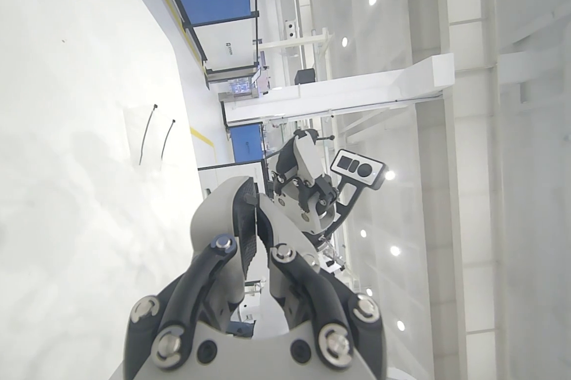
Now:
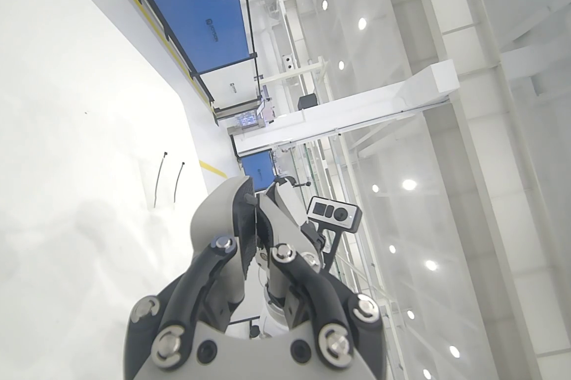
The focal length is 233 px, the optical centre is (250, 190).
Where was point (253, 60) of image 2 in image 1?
[254, 19]
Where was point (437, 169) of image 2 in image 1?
[417, 161]
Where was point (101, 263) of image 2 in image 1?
[81, 217]
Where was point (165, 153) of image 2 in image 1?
[155, 106]
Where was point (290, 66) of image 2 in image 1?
[292, 34]
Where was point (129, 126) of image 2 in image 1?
[118, 71]
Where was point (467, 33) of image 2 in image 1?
[472, 28]
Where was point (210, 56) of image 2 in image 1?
[207, 6]
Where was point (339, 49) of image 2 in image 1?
[344, 23]
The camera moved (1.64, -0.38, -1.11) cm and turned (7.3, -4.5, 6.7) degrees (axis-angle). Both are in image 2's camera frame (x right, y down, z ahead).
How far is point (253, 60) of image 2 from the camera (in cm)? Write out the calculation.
Match in image 1: (254, 19)
Lens distortion: small
With the camera's turn undone = (254, 19) rotated by (-7.3, 4.5, -6.7) degrees = (254, 60)
Shift in x = 254 - 253 = 1 px, too small to triangulate
Estimated depth ≈ 290.7 cm
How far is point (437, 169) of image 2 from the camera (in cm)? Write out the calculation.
Match in image 1: (417, 161)
Lens distortion: small
With the camera's turn undone = (417, 161) rotated by (-7.3, 4.5, -6.7) degrees = (441, 169)
Shift in x = 441 - 437 = 4 px, too small to triangulate
Estimated depth ≈ 276.9 cm
